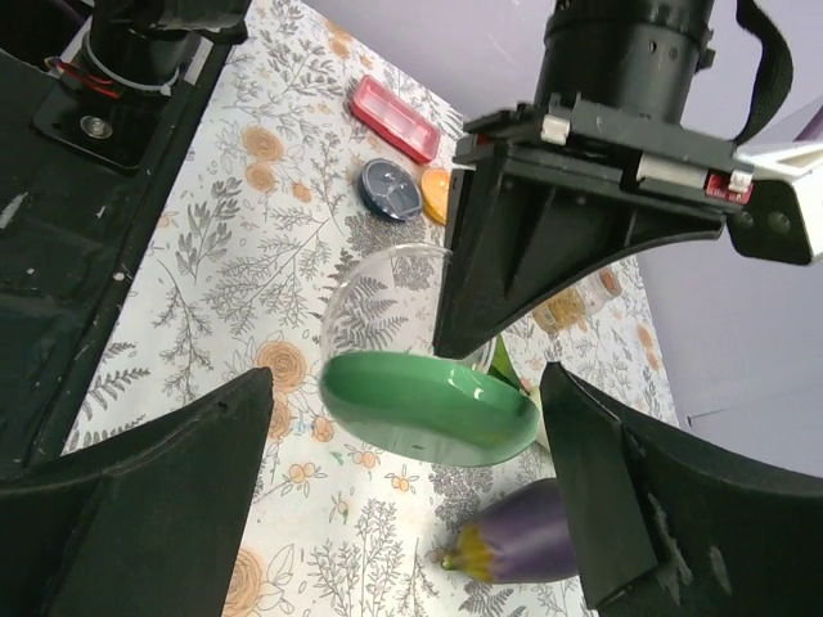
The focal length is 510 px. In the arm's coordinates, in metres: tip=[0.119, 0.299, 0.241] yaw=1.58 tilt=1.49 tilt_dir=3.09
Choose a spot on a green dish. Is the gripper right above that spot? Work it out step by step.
Green dish: pixel (432, 410)
Going straight down, the gripper lands at: (188, 515)
Gap right in the image ≈ 0.004 m
Gap up in the image ≈ -0.012 m (measured in the arm's xy plane; from this camera angle, the point appears above the landing spot)
Image right, in the arm's axes = (cos(yaw), sin(yaw)) = (cos(1.58), sin(1.58)) = (-0.009, 1.000)
Image up, in the arm's axes = (-sin(yaw), cos(yaw)) = (-1.000, -0.009)
Move = gap right × image right + gap up × image up = 0.004 × (-0.009, 1.000) + (-0.012) × (-1.000, -0.009) = (0.012, 0.004) m
New position = tip + move = (0.119, 0.299) + (0.012, 0.004) = (0.131, 0.303) m
Length of the move = √(0.012² + 0.004²) = 0.013 m
Lined up (within 0.02 m)? 0.013 < 0.02, so yes
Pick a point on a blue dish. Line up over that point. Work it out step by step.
Blue dish: pixel (387, 187)
Going straight down, the gripper lands at: (188, 515)
Gap right in the image ≈ 0.112 m
Gap up in the image ≈ 0.334 m
Image right, in the arm's axes = (cos(yaw), sin(yaw)) = (cos(1.58), sin(1.58)) = (-0.009, 1.000)
Image up, in the arm's axes = (-sin(yaw), cos(yaw)) = (-1.000, -0.009)
Move = gap right × image right + gap up × image up = 0.112 × (-0.009, 1.000) + 0.334 × (-1.000, -0.009) = (-0.335, 0.109) m
New position = tip + move = (0.119, 0.299) + (-0.335, 0.109) = (-0.216, 0.408) m
Length of the move = √((-0.335)² + 0.109²) = 0.352 m
Already lined up (within 0.02 m)? 0.352 ≥ 0.02, so no
